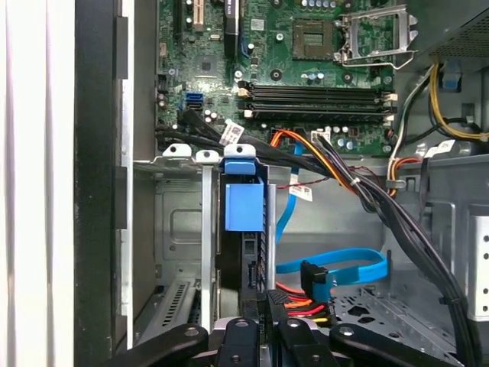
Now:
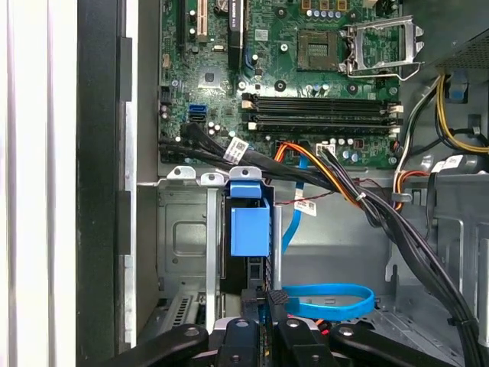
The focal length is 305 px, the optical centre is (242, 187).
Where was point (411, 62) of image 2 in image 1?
[405, 50]
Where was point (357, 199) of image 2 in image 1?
[351, 184]
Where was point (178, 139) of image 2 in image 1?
[175, 127]
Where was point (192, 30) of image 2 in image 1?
[188, 20]
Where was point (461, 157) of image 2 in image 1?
[453, 141]
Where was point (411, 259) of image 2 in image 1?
[404, 241]
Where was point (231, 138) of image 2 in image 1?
[227, 124]
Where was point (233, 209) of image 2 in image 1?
[228, 185]
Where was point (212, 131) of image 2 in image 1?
[208, 119]
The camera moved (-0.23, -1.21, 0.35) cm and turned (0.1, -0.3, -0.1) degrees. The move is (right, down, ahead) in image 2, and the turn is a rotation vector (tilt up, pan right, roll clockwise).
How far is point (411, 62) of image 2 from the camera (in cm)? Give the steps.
In image 1: (405, 50)
Lens distortion: small
Corrected for the turn = (405, 50) rotated by (-0.1, 0.3, 0.1) degrees = (407, 51)
Shift in y = 51 - 62 = -11 px
Pixels from centre = 51 - 187 = -136 px
Depth = (focal length * move down - pixels from centre * move ahead) / shift = (305 * (-1.21) - (-136) * 0.35) / (-11) = (-369.05 - (-47.6)) / (-11) = -321.45 / (-11) = 29.2 cm
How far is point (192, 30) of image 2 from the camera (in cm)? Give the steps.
In image 1: (188, 20)
Lens distortion: small
Corrected for the turn = (188, 20) rotated by (-0.1, 0.3, 0.1) degrees = (190, 21)
Shift in y = 21 - 30 = -9 px, too small to triangulate
Estimated depth: about 29.0 cm
